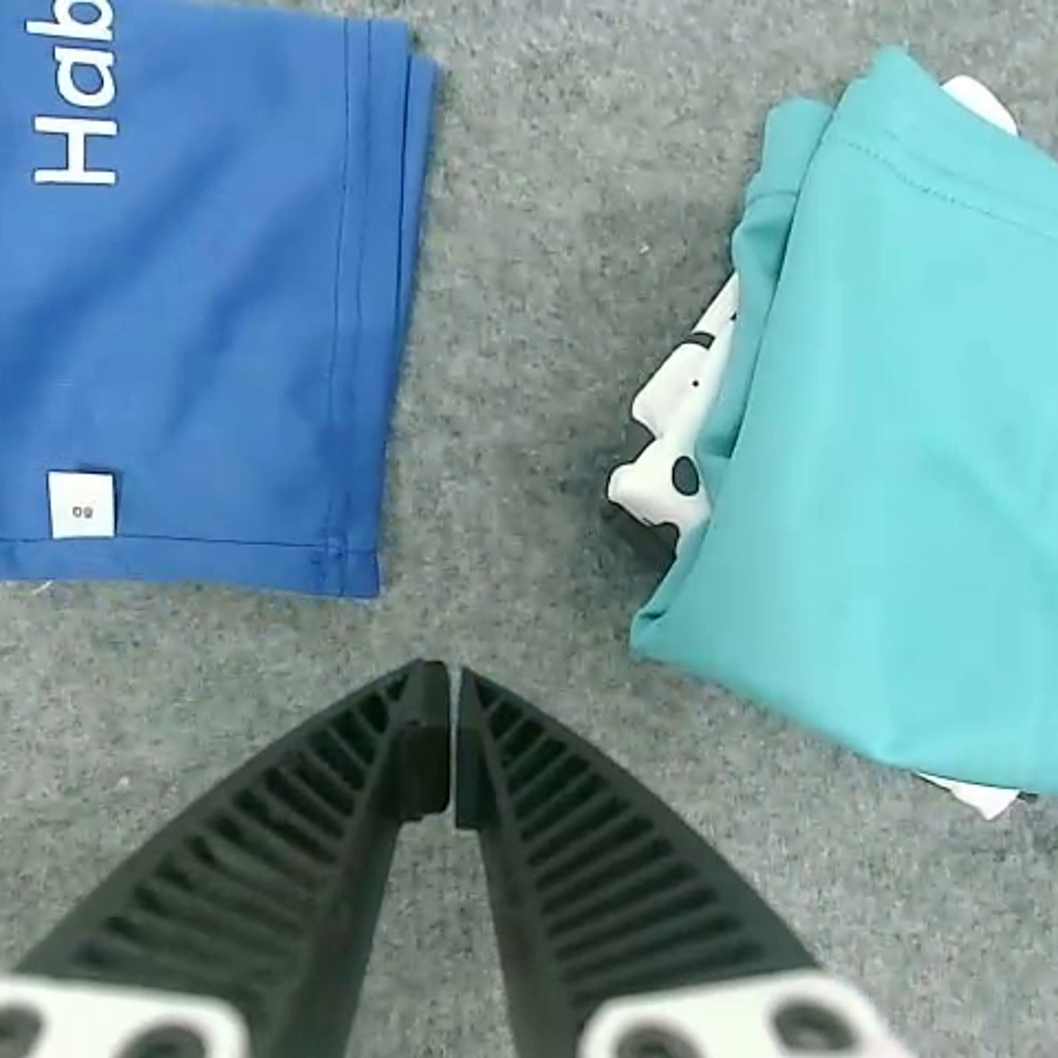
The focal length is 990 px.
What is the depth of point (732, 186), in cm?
30.4
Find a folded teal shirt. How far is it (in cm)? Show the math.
Position in the image: (959, 439)
Edge pixels: (896, 766), (1052, 159)
Size in pixels = √((1052 − 896)² + (766 − 159)²) = 627 px
True size ≈ 16.2 cm
Depth = focal length × true size ÷ size in pixels = 990 × 16.2 ÷ 627 = 25.6 cm
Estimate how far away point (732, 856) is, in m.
0.289
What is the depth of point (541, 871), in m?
0.096
